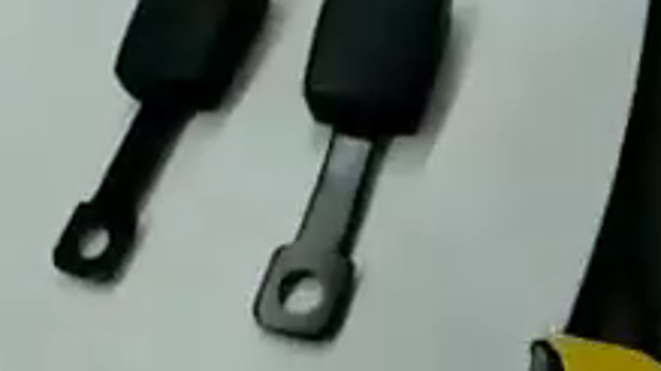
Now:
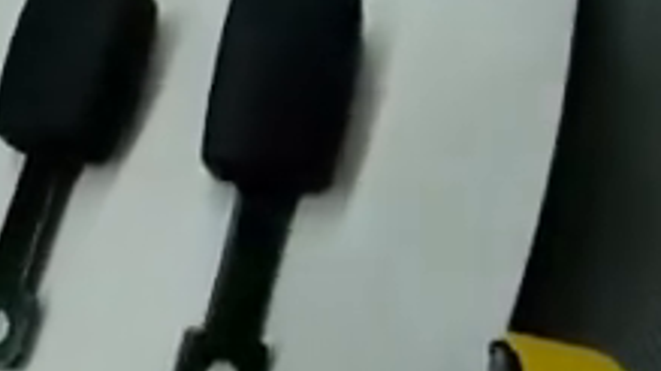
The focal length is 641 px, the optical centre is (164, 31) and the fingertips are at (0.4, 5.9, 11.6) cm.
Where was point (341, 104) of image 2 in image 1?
[432, 59]
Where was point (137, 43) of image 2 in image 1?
[251, 11]
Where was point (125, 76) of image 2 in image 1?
[237, 39]
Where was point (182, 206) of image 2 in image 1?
[282, 145]
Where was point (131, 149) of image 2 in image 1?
[239, 98]
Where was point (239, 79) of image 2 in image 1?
[339, 33]
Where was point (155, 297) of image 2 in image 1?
[249, 220]
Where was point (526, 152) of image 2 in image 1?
[601, 121]
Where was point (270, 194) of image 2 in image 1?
[363, 135]
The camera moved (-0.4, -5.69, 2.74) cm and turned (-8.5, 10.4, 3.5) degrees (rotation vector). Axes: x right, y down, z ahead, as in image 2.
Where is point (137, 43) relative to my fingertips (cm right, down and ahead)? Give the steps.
Match in image 1: (251, 11)
Lens distortion: small
With the camera's turn undone = (251, 11) rotated by (8.5, -10.4, -3.5) degrees = (130, -87)
Parallax in y = -87 - 43 = -130 px
Pixels from centre = -87 - 31 = -118 px
Depth = (focal length * move down - pixels from centre * move ahead) / parallax = (641 * (-5.69) - (-118) * 2.74) / (-130) = (-3647.29 - (-323.32)) / (-130) = -3323.97 / (-130) = 25.6 cm
Right of the camera = (x - centre x) * depth / focal length = (137 - 164) * 25.6 / 641 = -1.1 cm
Down from the camera = (y - centre y) * depth / focal length = (43 - 31) * 25.6 / 641 = 0.5 cm
From the fingertips = (right, down, depth) - fingertips = (-1.1, 0.5, 25.6) - (0.4, 5.9, 11.6) = (-1.5, -5.4, 14.0) cm
Would the fingertips close on that exact spot? no
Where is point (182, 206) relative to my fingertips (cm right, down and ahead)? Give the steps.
Match in image 1: (282, 145)
Lens distortion: small
With the camera's turn undone = (282, 145) rotated by (8.5, -10.4, -3.5) degrees = (167, 44)
Parallax in y = 44 - 206 = -162 px
Pixels from centre = 44 - 31 = 13 px
Depth = (focal length * move down - pixels from centre * move ahead) / parallax = (641 * (-5.69) - 13 * 2.74) / (-162) = (-3647.29 - 35.62) / (-162) = -3682.91 / (-162) = 22.7 cm
Right of the camera ~ 0.7 cm
Down from the camera ~ 6.4 cm
From the fingertips = (right, down, depth) - fingertips = (0.7, 6.4, 22.7) - (0.4, 5.9, 11.6) = (0.3, 0.5, 11.1) cm
Would the fingertips close on that exact spot? no
